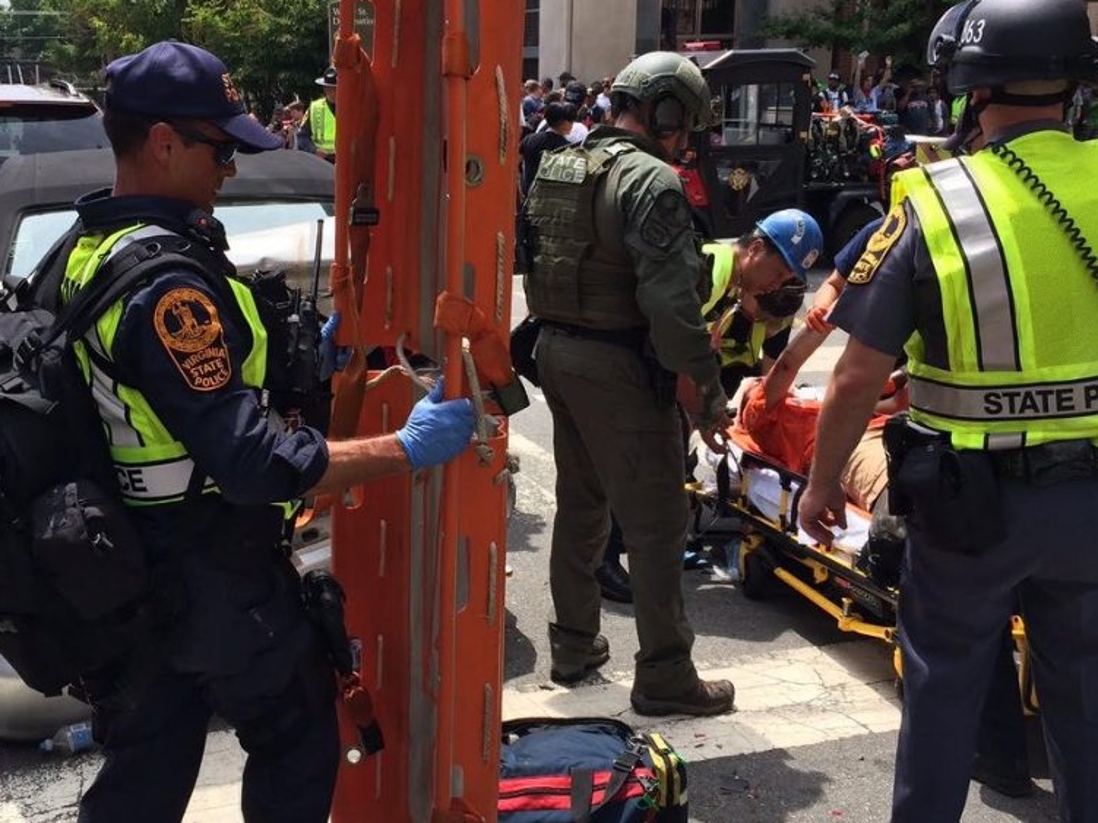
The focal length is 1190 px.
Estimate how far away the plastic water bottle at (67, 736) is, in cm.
351.4
